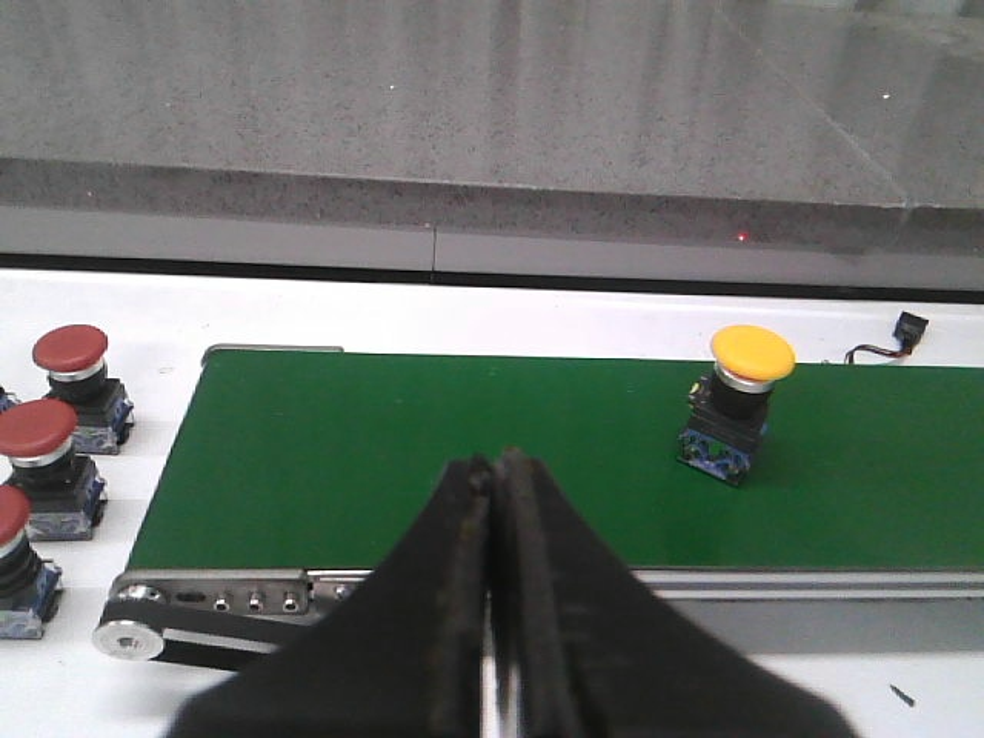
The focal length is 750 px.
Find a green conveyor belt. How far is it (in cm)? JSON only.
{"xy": [305, 460], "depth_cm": 37.8}
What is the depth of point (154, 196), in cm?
56.6
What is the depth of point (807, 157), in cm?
66.2
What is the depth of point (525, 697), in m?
0.074
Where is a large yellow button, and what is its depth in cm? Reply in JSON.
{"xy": [754, 352], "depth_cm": 36.3}
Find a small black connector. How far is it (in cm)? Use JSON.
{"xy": [910, 326], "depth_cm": 61.1}
